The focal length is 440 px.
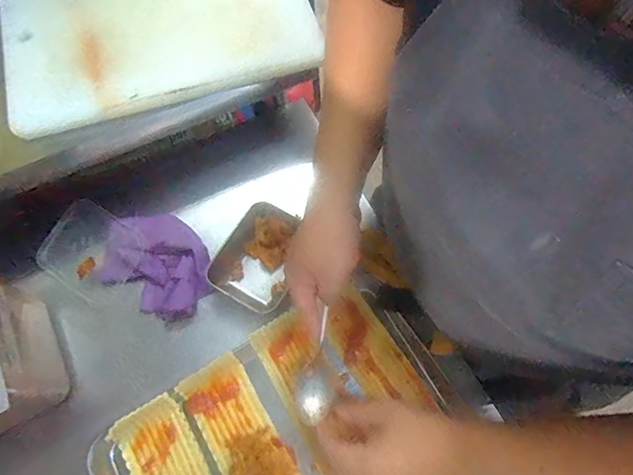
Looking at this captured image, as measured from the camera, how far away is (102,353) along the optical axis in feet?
1.962

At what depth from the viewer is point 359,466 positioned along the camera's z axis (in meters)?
0.406

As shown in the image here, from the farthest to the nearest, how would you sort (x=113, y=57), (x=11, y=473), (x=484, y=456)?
1. (x=113, y=57)
2. (x=11, y=473)
3. (x=484, y=456)

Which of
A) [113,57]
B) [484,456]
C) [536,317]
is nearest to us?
[536,317]

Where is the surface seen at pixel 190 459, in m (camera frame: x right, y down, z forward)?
(-0.146, 0.261, 0.546)

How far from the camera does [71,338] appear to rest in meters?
0.592

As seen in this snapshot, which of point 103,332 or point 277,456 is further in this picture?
point 103,332

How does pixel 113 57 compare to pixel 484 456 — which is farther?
pixel 113 57

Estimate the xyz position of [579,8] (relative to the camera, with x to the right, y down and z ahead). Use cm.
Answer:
(11.8, -10.3, 18.6)

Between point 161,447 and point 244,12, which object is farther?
point 244,12

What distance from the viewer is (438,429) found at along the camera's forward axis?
41.1 cm

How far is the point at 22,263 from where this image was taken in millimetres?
633

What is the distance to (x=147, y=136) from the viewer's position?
1.903ft

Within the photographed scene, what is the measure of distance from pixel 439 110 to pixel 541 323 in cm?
14.8

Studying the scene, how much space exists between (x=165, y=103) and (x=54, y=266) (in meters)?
0.260

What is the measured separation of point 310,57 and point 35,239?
44.5 cm

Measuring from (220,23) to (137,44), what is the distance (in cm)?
11.2

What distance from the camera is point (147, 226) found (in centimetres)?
62.6

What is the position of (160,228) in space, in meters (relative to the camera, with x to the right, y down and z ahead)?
(-0.212, -0.013, 0.624)

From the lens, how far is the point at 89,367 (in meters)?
0.593

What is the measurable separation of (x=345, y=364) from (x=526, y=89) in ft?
1.437

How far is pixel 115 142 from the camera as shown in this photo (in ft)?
1.855

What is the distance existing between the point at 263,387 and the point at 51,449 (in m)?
0.252
